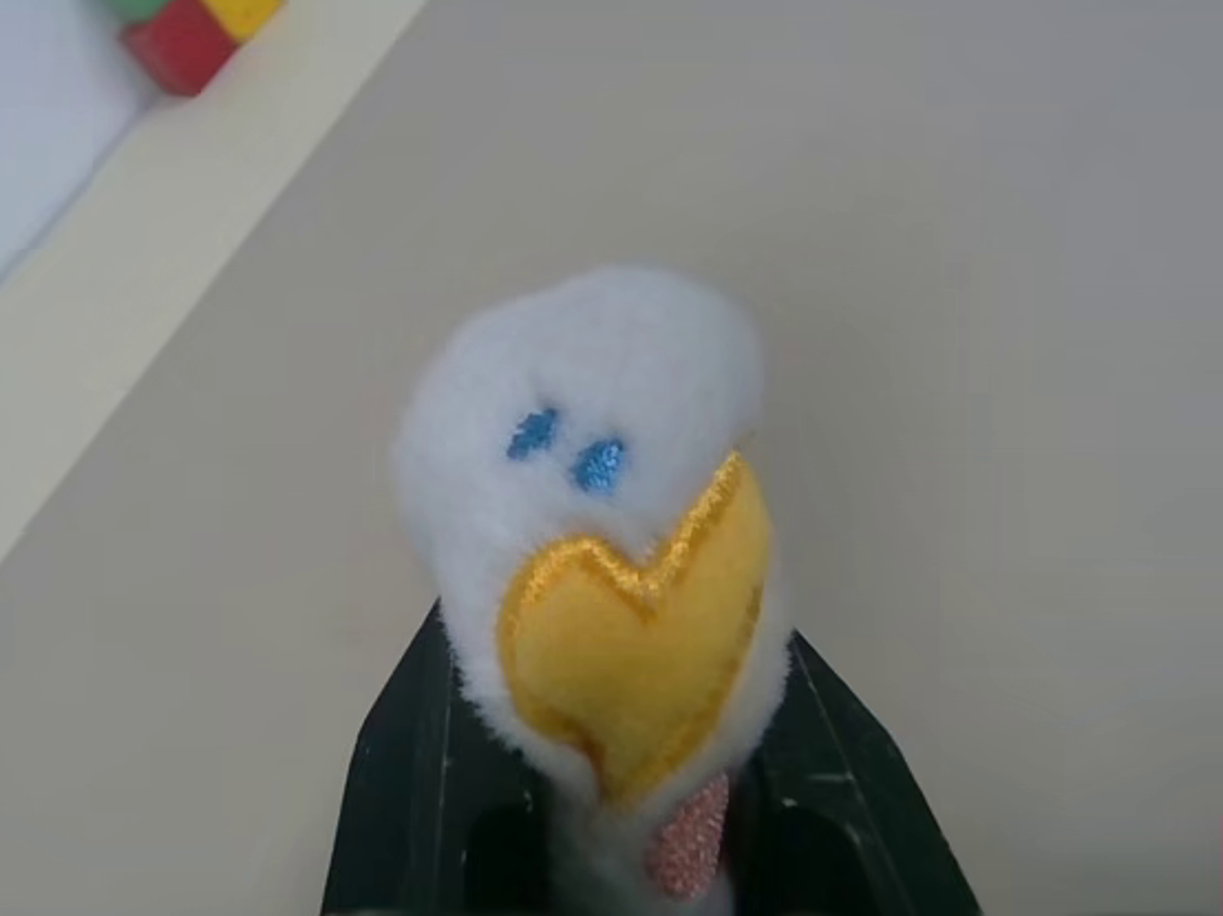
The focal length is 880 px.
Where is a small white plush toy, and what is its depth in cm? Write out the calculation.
Pixel: (597, 499)
Endpoints: (450, 646), (782, 610)
Size in pixels = sqrt((782 - 450)^2 + (646 - 610)^2) = 334 px
Actual size: about 2.6 cm
Depth = focal length * actual size / size in pixels = 880 * 2.6 / 334 = 6.9 cm
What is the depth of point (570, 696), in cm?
6.3
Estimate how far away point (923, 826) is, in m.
0.063
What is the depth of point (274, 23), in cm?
50.5
